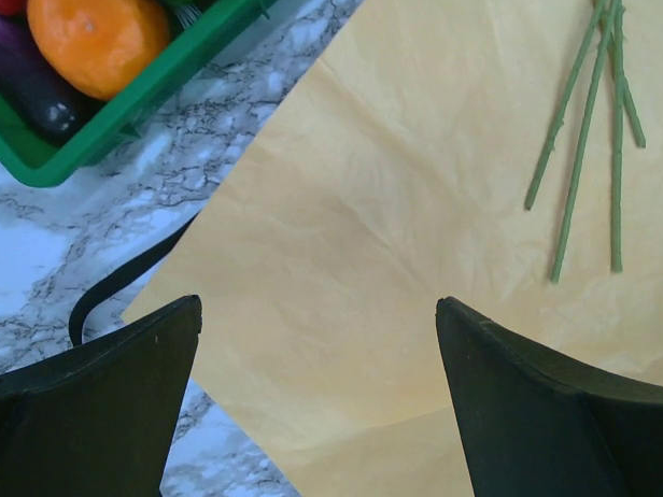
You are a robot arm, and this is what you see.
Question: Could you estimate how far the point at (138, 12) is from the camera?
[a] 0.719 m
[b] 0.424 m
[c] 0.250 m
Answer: c

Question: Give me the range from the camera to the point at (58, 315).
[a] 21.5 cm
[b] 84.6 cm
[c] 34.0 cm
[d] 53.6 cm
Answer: c

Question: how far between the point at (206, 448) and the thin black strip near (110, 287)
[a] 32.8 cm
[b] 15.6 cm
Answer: b

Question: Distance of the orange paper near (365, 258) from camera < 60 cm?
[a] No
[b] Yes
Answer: b

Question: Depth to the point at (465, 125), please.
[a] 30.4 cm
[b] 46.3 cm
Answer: a

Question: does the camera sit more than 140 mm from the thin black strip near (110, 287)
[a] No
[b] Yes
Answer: b

